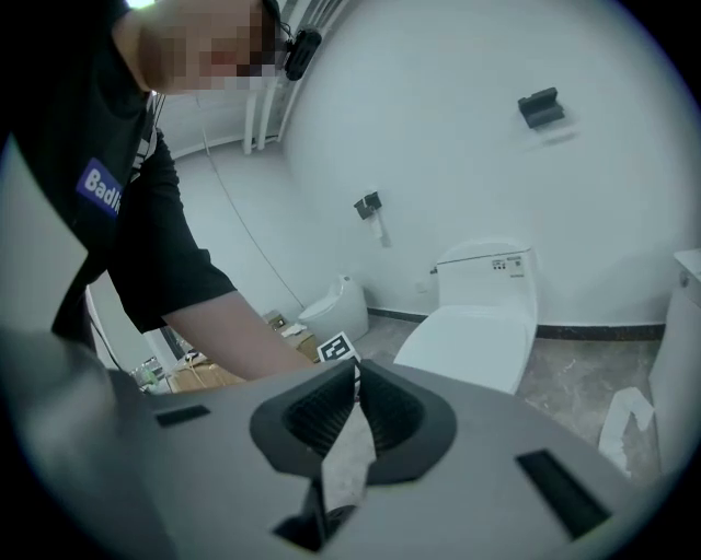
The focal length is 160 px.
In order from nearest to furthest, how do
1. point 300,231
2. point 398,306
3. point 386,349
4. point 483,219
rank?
point 483,219 → point 386,349 → point 398,306 → point 300,231

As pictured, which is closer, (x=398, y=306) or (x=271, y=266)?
(x=398, y=306)

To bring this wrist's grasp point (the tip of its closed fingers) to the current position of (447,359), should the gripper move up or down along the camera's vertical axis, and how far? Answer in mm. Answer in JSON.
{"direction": "down", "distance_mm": 181}

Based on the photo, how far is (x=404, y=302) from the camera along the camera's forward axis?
4.567ft

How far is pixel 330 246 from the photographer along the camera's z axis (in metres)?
1.955

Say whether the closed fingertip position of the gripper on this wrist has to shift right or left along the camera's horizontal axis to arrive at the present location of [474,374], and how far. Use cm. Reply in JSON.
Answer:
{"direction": "right", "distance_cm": 32.1}

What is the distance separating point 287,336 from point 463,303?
1018 millimetres

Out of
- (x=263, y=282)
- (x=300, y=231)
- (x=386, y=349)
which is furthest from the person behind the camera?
(x=300, y=231)

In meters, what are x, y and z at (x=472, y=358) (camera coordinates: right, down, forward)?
(0.331, 0.222, 0.381)

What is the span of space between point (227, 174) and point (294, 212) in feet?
3.275

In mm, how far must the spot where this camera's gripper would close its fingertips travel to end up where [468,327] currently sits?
547

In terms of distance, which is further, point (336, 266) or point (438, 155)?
point (336, 266)

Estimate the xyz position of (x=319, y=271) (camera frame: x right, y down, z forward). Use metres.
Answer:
(-0.445, -0.098, 2.051)

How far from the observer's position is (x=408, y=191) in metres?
0.927

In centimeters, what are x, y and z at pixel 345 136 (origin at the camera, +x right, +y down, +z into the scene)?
(-7.0, -110.7, 103.6)

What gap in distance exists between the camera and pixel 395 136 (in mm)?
785

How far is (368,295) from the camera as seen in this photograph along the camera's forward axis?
1.782m

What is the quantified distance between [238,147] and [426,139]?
2.347 metres

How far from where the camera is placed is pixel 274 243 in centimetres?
180.0

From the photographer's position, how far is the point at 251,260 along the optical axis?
1663mm

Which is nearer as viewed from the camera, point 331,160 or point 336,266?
point 331,160

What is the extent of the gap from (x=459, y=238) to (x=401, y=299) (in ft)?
2.404

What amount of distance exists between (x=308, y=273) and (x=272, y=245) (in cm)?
54.7

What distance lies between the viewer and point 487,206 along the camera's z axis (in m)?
0.622

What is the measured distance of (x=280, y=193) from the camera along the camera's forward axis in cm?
185.3

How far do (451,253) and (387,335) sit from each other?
1.011 metres

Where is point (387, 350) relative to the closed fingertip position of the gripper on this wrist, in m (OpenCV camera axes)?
(0.261, 0.502, 1.111)
